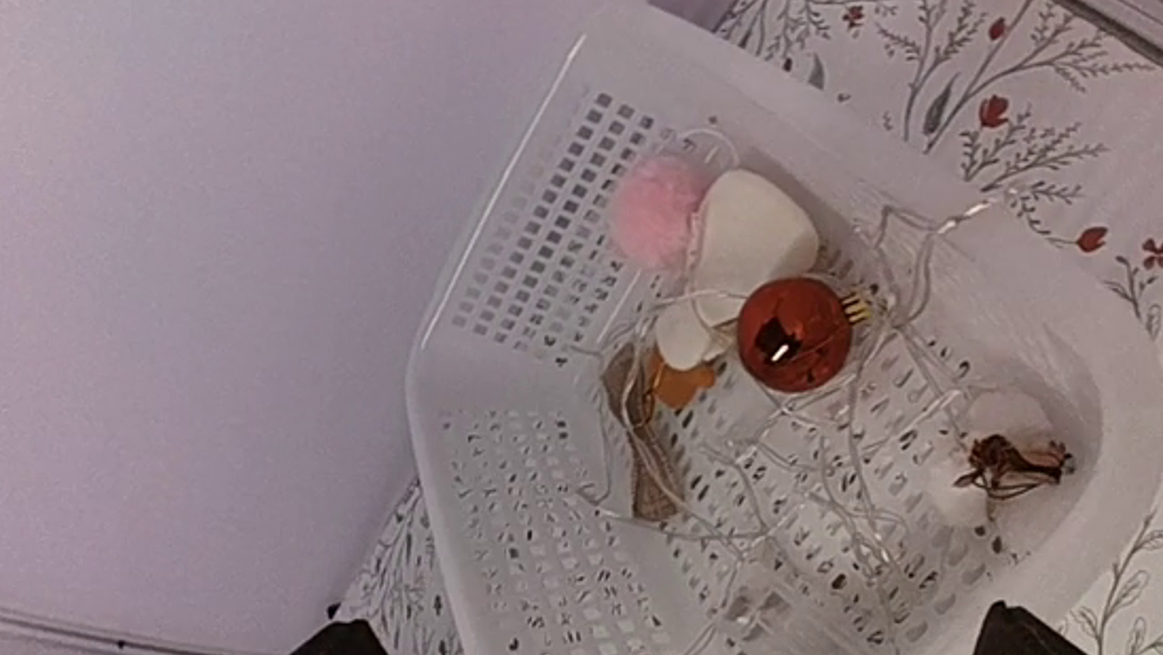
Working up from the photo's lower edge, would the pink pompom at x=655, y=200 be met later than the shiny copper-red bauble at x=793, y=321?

yes

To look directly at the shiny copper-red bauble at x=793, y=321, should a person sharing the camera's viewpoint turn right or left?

right

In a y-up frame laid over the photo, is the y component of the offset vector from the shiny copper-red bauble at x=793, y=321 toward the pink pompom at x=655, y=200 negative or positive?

positive

